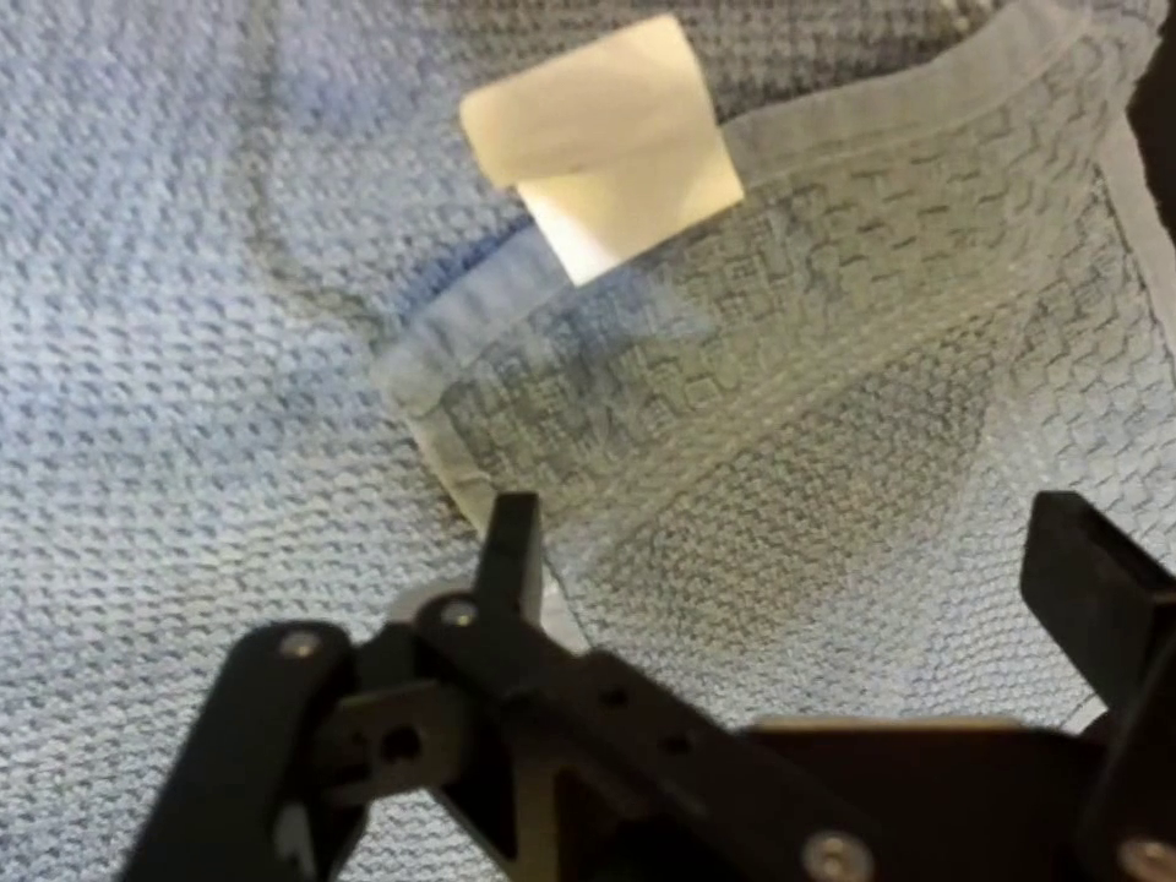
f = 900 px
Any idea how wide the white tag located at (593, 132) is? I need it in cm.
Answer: 3 centimetres
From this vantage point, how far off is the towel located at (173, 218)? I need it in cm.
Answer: 15 centimetres
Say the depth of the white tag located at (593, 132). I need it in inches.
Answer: 5 inches
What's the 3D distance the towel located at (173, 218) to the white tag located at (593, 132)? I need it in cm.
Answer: 7 centimetres
